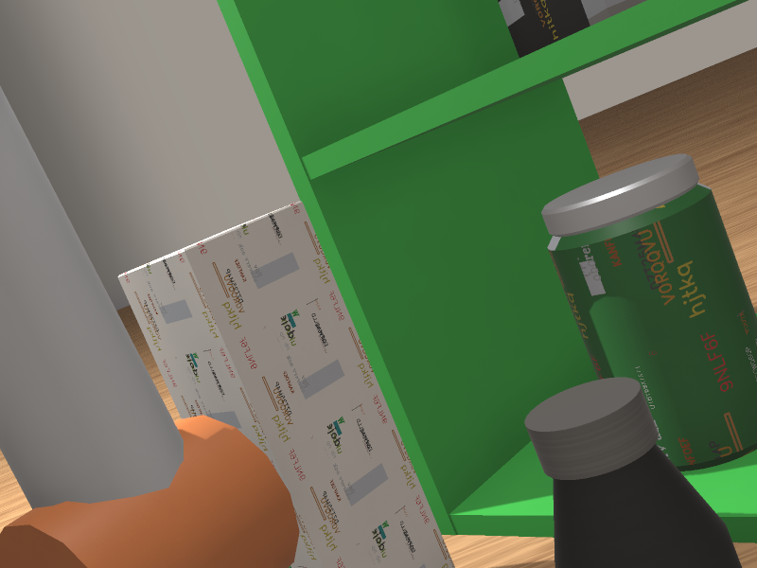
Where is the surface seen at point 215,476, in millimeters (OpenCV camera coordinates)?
(-65, 76, 363)

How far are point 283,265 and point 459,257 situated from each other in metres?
0.178

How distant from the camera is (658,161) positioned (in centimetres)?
47.2

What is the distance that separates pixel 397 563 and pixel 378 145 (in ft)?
0.660

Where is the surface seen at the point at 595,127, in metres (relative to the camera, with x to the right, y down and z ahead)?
(0.881, -0.635, 3.718)

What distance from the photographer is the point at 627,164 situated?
1.979 metres

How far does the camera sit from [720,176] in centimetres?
134.6

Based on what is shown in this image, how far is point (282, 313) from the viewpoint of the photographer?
0.410 metres

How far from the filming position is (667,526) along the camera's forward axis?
0.706ft

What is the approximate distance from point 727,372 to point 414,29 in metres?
0.284

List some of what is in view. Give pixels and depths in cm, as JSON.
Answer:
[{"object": "jar", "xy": [662, 304], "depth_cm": 43.1}]

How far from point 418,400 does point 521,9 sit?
25.3cm

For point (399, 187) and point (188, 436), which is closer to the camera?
point (188, 436)

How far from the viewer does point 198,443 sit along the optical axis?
37.5cm

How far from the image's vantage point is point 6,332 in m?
0.334

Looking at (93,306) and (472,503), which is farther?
(472,503)

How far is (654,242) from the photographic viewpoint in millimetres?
426

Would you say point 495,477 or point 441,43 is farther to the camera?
point 441,43
